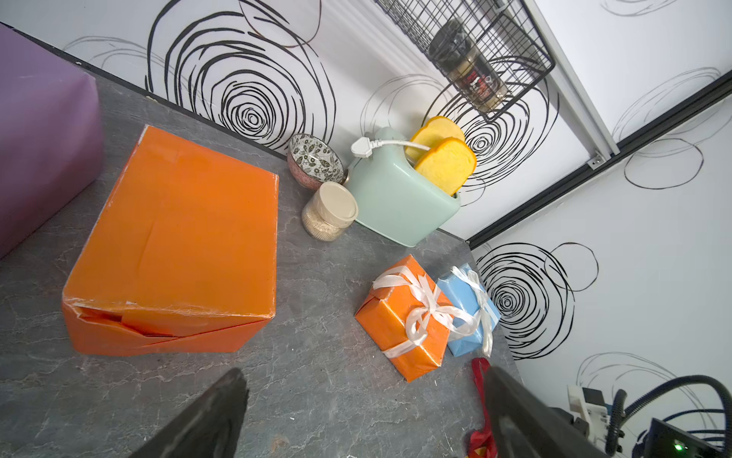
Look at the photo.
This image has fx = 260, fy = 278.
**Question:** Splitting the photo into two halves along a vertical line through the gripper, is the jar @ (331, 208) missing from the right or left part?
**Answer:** right

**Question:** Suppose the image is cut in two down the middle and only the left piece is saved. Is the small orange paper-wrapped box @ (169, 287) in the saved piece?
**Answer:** yes

